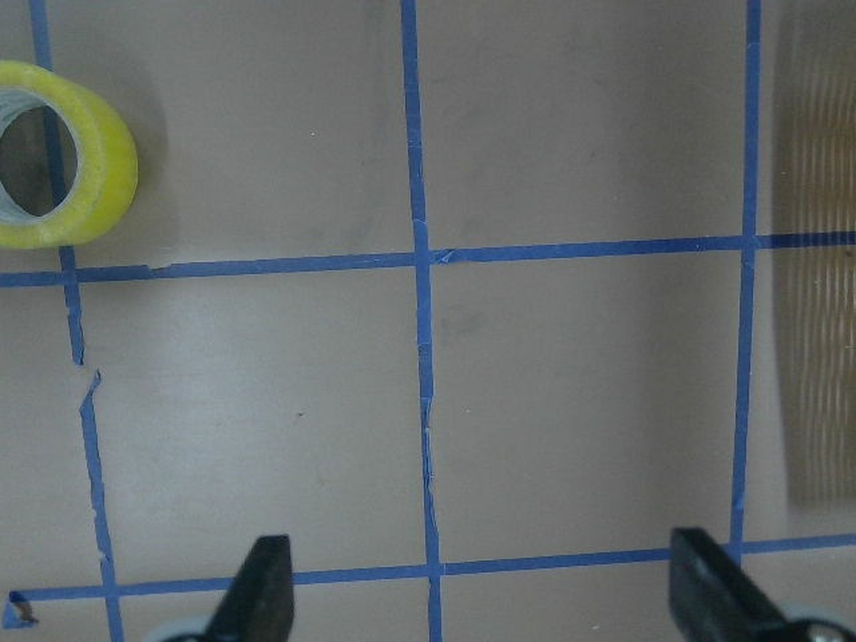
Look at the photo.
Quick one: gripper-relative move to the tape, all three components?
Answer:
212 millimetres to the left, 112 millimetres up, 230 millimetres forward
